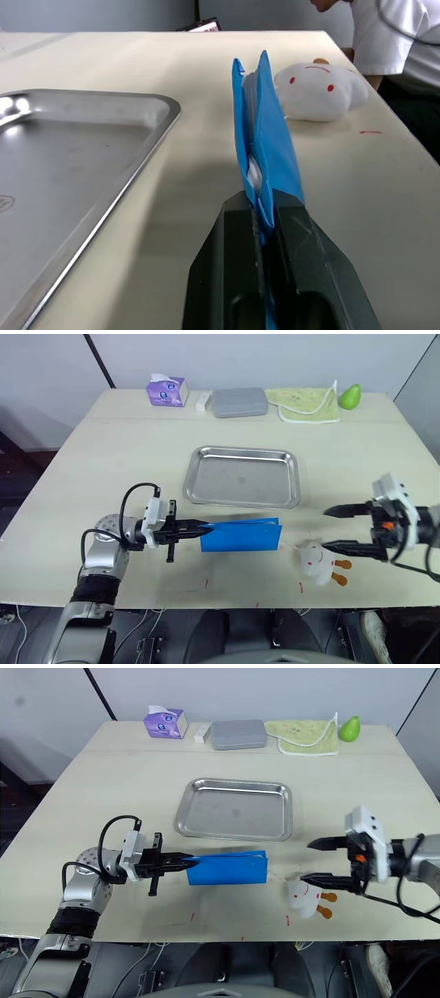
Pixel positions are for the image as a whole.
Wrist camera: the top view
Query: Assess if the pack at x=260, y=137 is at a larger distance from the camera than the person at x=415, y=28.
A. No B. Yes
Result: A
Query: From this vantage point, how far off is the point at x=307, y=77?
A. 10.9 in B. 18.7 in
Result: A
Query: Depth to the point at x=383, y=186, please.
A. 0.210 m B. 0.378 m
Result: A
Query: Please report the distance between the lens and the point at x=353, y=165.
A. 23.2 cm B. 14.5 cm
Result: A
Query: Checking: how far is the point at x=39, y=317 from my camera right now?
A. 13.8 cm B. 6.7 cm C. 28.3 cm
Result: A
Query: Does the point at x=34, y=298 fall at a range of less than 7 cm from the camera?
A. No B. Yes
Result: A
